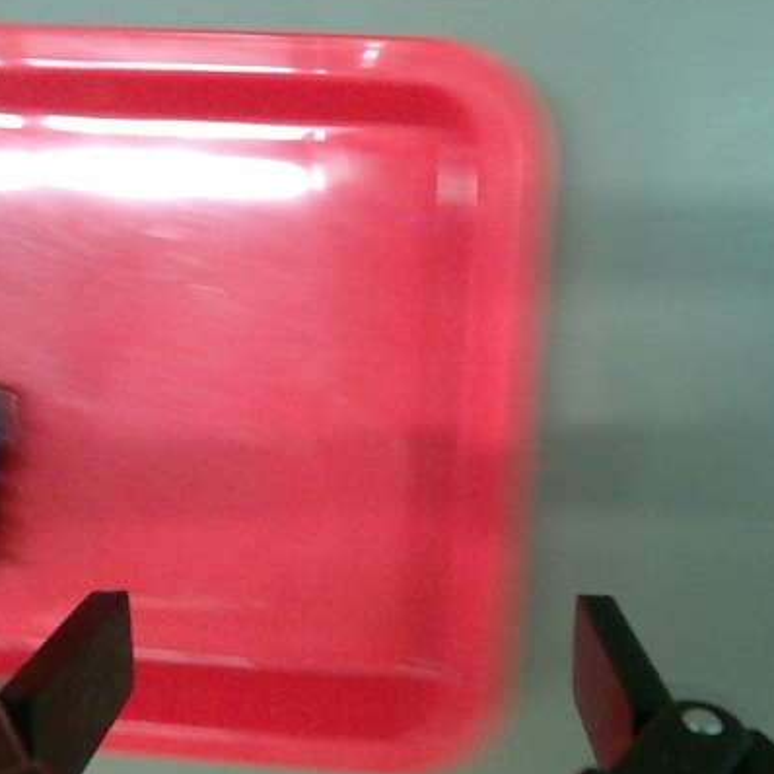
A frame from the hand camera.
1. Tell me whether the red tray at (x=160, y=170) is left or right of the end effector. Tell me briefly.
Easy: left.
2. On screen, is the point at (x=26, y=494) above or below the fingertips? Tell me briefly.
In the picture, the point at (x=26, y=494) is above the fingertips.
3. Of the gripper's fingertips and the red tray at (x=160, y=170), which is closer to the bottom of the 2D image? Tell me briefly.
The gripper's fingertips are nearer the bottom of the 2D image than the red tray at (x=160, y=170).
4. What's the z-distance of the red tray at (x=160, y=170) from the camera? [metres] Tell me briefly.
Looks like 0.273 meters.
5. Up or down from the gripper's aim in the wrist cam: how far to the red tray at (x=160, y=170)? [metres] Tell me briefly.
That's 0.119 meters up, gripper frame.
